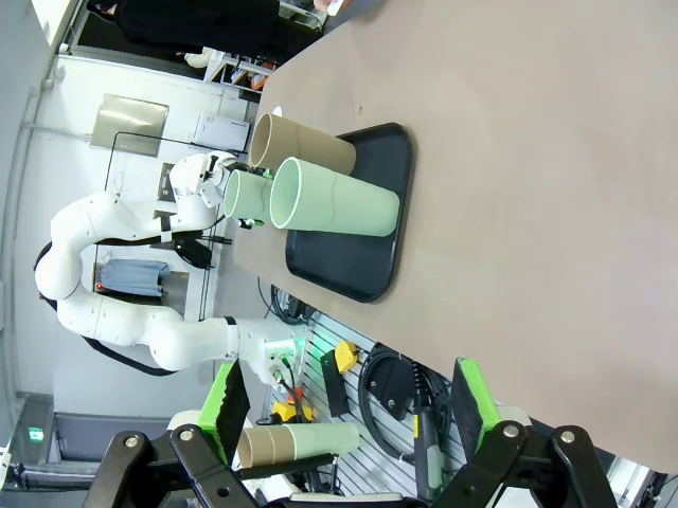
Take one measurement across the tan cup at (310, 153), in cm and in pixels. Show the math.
True size ~ 17.3 cm
Edges: (252, 137), (354, 165)
Apparent size = sqrt((354 - 252)**2 + (165 - 137)**2) = 106 px
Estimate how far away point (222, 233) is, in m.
4.143
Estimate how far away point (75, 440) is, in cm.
366.8
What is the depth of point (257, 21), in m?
1.974
